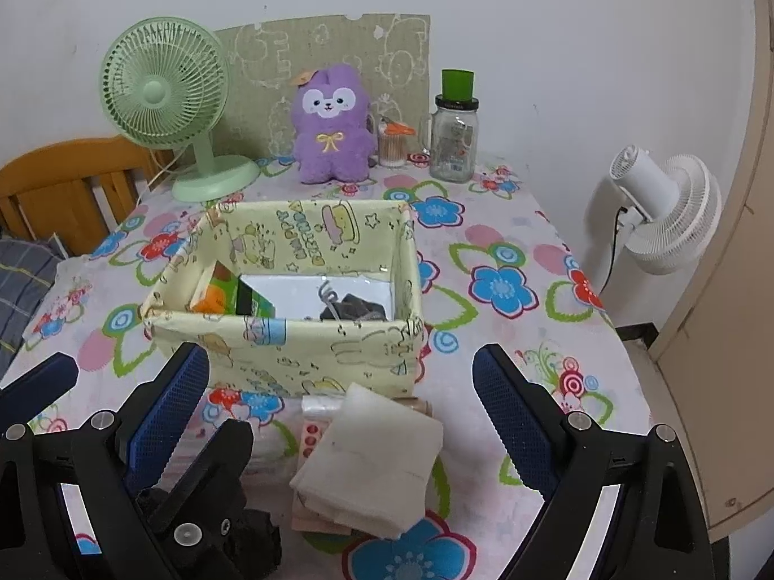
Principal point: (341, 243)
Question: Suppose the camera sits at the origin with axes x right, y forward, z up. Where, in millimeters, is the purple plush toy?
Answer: (-8, 540, 205)

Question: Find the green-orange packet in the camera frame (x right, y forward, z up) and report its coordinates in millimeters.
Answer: (-95, 269, -37)

